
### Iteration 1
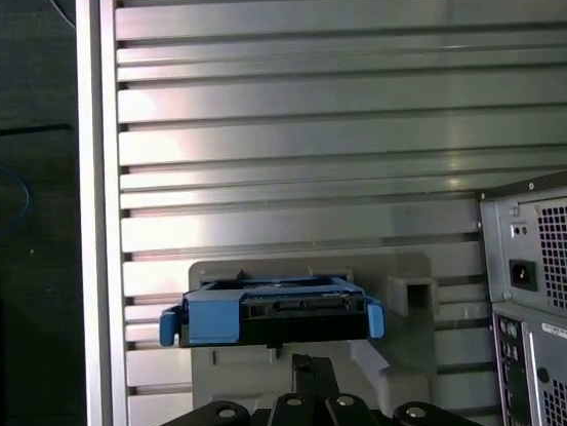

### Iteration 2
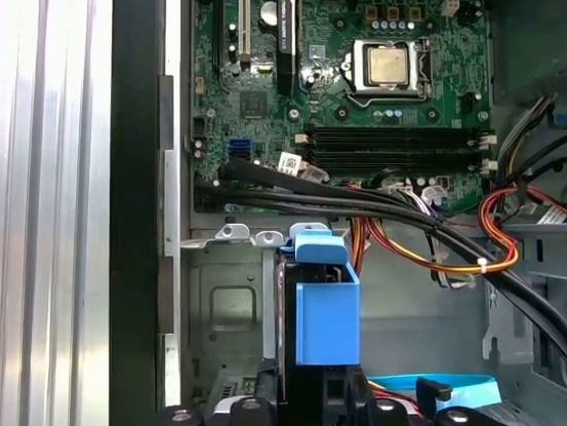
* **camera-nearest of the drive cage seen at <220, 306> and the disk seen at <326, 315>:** the disk
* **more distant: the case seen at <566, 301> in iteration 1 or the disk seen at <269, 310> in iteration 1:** the case
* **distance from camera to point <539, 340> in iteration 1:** 0.294 metres
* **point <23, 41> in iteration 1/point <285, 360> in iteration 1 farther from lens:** point <23, 41> in iteration 1
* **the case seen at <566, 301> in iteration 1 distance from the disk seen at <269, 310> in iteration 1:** 0.220 metres
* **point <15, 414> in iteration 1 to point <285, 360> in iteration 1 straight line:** 1.197 metres
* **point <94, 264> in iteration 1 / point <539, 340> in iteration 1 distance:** 0.370 metres
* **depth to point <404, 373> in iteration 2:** 0.333 metres
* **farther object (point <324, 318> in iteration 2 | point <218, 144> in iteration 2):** point <218, 144> in iteration 2
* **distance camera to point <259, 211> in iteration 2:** 0.324 metres
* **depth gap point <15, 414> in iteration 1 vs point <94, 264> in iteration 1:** 0.791 metres
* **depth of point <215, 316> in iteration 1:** 0.209 metres
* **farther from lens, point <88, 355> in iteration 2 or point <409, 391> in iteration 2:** point <88, 355> in iteration 2
